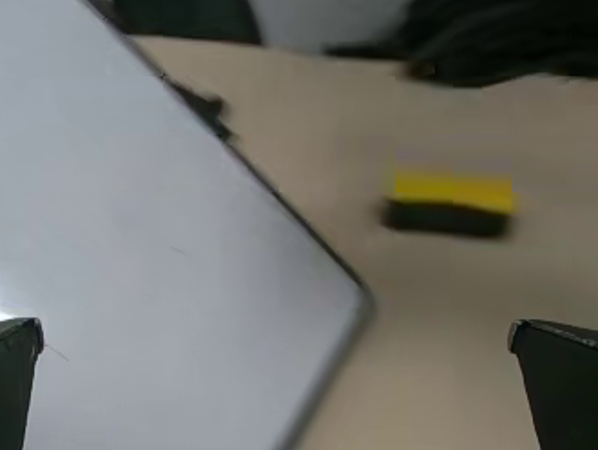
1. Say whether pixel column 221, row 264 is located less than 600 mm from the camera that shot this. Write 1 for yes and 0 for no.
1
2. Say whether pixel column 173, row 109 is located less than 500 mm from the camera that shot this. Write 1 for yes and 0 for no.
1
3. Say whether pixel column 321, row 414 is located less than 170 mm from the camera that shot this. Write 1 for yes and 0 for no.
0
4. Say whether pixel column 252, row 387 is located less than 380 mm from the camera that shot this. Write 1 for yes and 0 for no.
1
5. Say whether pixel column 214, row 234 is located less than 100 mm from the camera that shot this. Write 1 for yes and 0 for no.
0
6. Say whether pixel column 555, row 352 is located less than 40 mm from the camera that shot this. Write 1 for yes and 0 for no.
0
